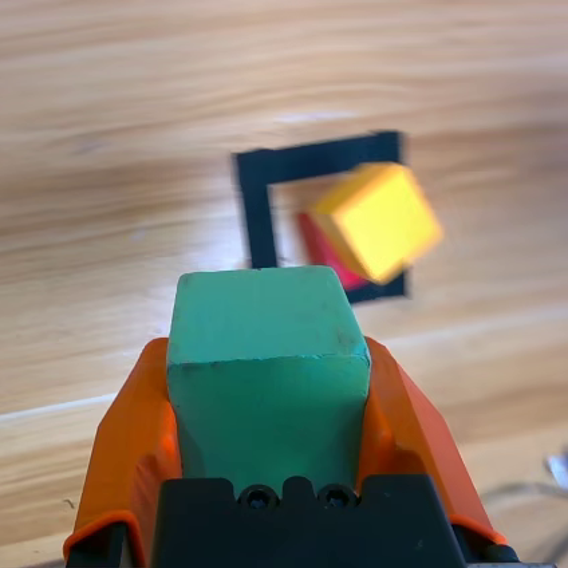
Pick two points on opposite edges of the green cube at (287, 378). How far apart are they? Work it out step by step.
Physical size ≈ 4.3 cm
Edge pixels: (169, 385), (370, 374)
Size in pixels = √((370 - 169)² + (385 - 374)²) = 201 px
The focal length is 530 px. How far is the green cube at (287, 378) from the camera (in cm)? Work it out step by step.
Depth = focal length × physical size / size in pixels = 530 × 4.3 / 201 = 11.3 cm
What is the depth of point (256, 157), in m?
0.300
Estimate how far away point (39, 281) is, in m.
0.301
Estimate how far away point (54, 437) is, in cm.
32.9
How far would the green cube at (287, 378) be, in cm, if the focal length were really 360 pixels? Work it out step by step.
Depth = focal length × physical size / size in pixels = 360 × 4.3 / 201 = 7.7 cm
